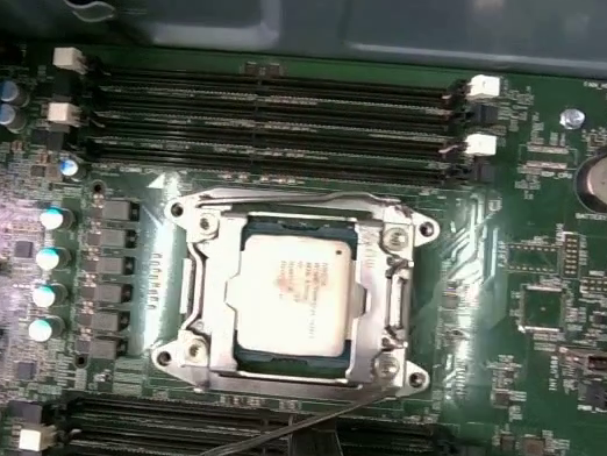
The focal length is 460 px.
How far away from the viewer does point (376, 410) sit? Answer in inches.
Depth: 6.7 inches.

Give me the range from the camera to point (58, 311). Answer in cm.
Somewhere near 17.0 centimeters.

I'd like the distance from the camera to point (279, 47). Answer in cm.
Approximately 17.5 centimeters.

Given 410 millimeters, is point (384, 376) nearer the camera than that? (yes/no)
yes

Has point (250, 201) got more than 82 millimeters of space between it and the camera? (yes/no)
yes

